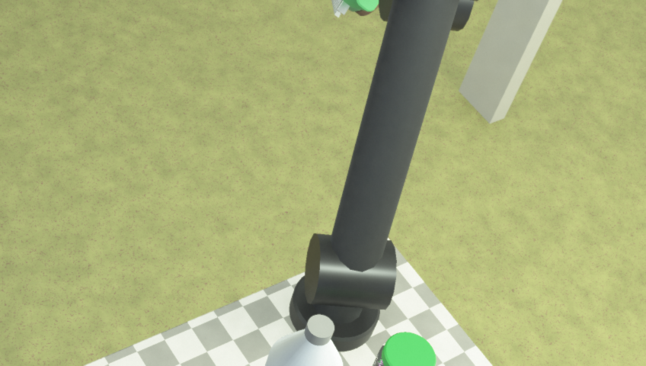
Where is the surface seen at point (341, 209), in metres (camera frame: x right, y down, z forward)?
(0.025, 0.035, 1.381)

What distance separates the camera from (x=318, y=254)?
4.647ft

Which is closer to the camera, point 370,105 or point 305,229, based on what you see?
point 370,105

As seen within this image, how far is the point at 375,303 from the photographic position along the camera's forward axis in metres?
1.43

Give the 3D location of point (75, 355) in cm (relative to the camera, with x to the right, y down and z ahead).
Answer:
(-57.3, 39.9, 241.6)

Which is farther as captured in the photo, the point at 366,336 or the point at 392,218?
the point at 366,336

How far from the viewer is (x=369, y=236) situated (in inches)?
54.14

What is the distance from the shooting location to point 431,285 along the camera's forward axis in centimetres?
279.5

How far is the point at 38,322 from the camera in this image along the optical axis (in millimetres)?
2453

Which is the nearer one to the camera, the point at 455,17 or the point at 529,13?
the point at 455,17

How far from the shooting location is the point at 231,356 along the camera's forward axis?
144.9 centimetres

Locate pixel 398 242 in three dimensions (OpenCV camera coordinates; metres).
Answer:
(0.206, 0.164, 2.869)

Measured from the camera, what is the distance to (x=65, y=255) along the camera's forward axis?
2.60m

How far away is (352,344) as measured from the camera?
1.48 metres

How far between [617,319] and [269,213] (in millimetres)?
996

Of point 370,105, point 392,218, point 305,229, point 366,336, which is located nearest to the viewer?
point 370,105

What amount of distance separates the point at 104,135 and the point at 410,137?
174.6 centimetres

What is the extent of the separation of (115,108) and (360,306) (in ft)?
5.57

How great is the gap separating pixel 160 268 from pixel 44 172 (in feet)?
1.38

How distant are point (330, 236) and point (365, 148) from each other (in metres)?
0.16

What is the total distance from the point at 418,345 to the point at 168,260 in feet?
4.94

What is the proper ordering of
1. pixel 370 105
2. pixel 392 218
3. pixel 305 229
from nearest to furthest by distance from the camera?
pixel 370 105 < pixel 392 218 < pixel 305 229

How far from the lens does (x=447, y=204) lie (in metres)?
3.01
